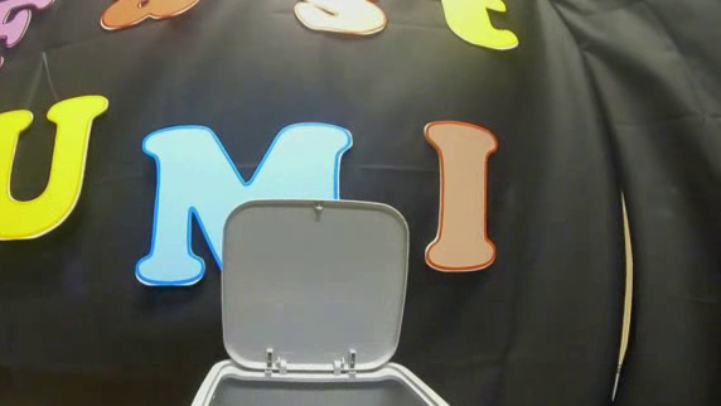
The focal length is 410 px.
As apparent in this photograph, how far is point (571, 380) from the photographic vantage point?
2.139 feet

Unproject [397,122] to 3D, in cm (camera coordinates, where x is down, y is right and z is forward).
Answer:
(-16.0, 6.9, 68.7)

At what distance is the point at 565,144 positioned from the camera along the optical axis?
2.471 feet

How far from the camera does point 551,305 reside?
2.294 feet

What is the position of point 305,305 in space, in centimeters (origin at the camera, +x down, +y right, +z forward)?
(11.8, -5.5, 39.0)

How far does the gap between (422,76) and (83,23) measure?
69.4cm

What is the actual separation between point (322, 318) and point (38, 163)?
571 millimetres

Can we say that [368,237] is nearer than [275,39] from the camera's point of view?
Yes

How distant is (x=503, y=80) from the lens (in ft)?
2.54

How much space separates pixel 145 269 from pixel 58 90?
444 mm

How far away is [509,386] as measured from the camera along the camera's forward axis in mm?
680

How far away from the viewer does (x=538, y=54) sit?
2.623ft

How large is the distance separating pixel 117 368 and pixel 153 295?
0.523 ft

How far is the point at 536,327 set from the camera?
69.7cm

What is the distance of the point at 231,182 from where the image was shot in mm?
590

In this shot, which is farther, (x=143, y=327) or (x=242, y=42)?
(x=242, y=42)

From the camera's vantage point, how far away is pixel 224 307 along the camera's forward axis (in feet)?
1.21

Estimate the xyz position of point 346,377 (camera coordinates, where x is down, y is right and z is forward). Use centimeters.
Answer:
(20.5, -1.0, 38.1)

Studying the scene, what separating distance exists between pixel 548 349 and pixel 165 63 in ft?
3.06

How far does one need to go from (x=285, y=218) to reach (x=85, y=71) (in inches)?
22.62

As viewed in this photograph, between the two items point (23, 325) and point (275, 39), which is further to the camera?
point (275, 39)
